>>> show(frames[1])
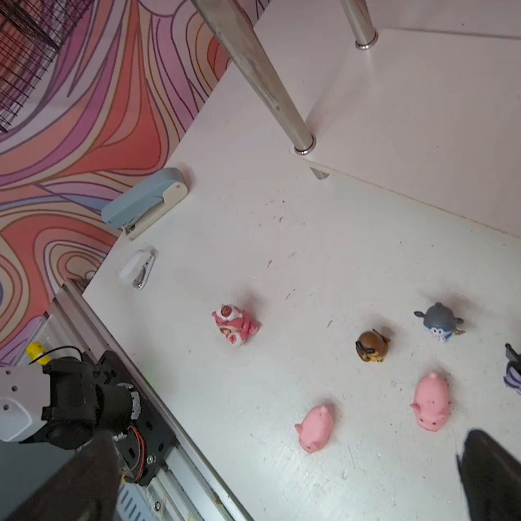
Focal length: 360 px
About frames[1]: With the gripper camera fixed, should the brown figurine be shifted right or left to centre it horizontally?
left
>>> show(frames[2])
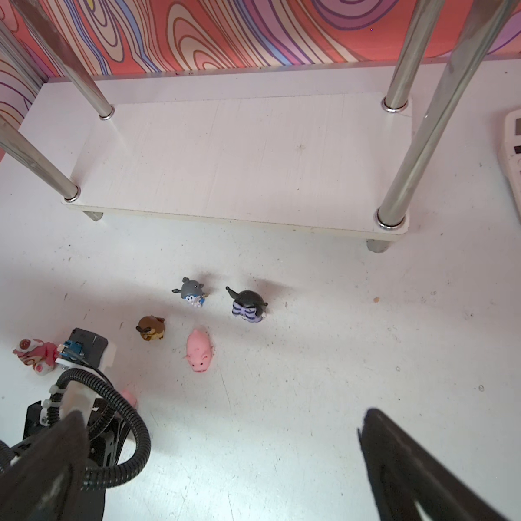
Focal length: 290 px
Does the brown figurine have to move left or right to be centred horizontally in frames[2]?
right
